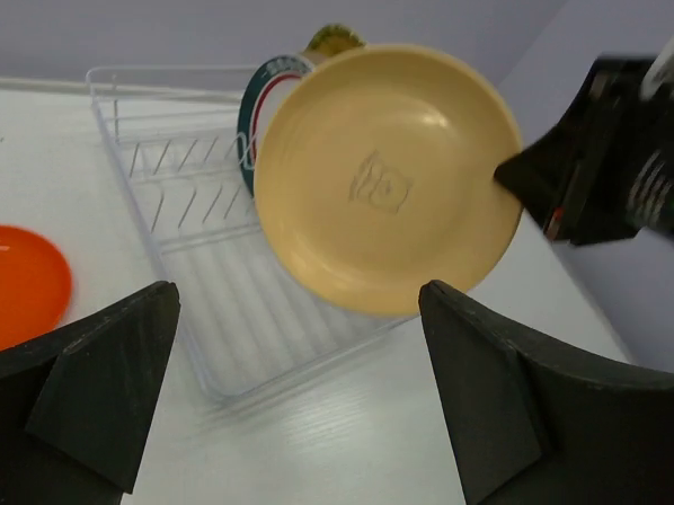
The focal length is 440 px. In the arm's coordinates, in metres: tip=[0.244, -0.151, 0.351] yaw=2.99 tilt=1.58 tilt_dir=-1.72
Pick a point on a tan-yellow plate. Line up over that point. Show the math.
Tan-yellow plate: pixel (379, 200)
Spot straight below the gripper: (181, 484)
Gap right in the image ≈ 0.091 m
Gap up in the image ≈ 0.158 m
Image right, in the arm's axes = (cos(yaw), sin(yaw)) = (cos(2.99), sin(2.99)) = (-0.989, 0.151)
Image up, in the arm's axes = (-sin(yaw), cos(yaw)) = (-0.151, -0.989)
Move = gap right · image right + gap up · image up = 0.091 · (-0.989, 0.151) + 0.158 · (-0.151, -0.989) = (-0.114, -0.143) m
New position = tip + move = (0.244, -0.151) + (-0.114, -0.143) = (0.130, -0.294) m
Distance to move = √((-0.114)² + (-0.143)²) = 0.183 m
Lined up to begin with (within 0.02 m)? 0.183 ≥ 0.02, so no
